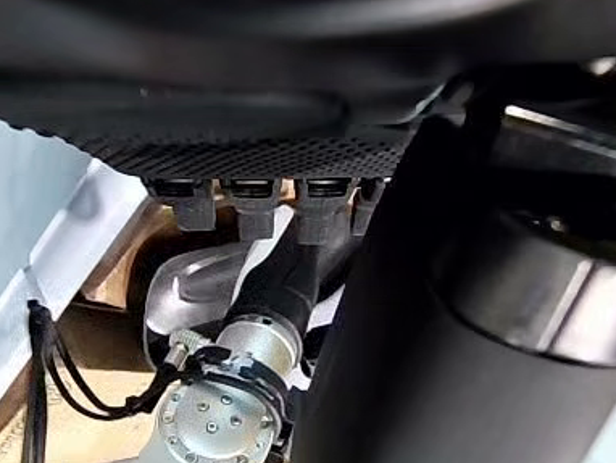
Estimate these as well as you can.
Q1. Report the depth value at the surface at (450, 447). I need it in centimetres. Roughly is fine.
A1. 6 centimetres

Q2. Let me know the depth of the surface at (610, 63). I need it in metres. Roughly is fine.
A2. 0.05 metres

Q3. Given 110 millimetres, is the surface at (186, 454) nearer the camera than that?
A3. no

